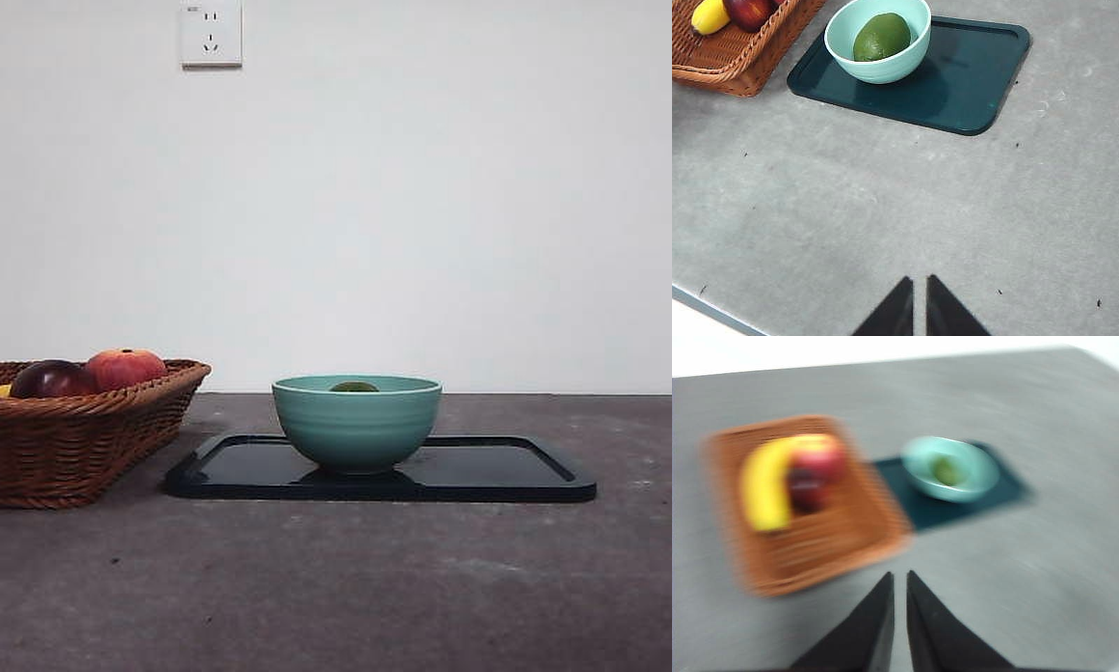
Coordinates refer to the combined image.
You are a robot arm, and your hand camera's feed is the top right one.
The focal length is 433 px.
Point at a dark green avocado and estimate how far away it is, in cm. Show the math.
Position in the image: (880, 38)
Opposite edges: (854, 45), (908, 27)
Size in pixels = √((908 - 854)² + (45 - 27)²) = 57 px
Real size ≈ 6.2 cm
Depth = focal length × real size / size in pixels = 433 × 6.2 / 57 = 47.1 cm
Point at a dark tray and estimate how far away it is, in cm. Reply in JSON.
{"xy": [968, 76], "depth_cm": 48.7}
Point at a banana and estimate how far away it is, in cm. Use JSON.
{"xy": [718, 9], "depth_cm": 58.1}
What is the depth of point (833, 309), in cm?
37.3
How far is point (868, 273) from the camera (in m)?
0.385
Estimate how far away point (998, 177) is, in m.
0.413
